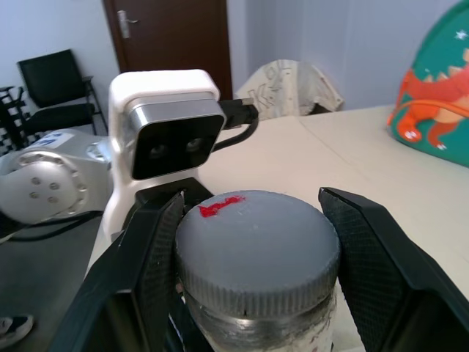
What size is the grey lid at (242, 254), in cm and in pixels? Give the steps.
True span ≈ 4.3 cm
Edge pixels: (176, 254), (338, 254)
Apparent span = 338 − 176 = 162 px
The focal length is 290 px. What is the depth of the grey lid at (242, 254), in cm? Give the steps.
Distance from the camera = focal length × true span / apparent span = 290 × 4.3 / 162 = 7.7 cm
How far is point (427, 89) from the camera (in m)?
0.49
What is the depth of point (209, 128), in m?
0.13
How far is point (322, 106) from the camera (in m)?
1.17
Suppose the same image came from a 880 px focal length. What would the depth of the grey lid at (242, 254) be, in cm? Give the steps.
Distance from the camera = focal length × true span / apparent span = 880 × 4.3 / 162 = 23.4 cm
